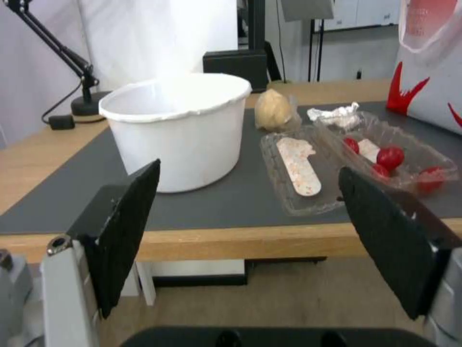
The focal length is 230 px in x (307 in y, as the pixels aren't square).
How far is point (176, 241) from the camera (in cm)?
26.4
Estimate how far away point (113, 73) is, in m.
0.903
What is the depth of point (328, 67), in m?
3.067
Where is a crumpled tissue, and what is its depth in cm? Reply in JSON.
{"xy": [337, 114], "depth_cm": 48.2}
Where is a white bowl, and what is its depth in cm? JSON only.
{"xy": [177, 127], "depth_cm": 28.1}
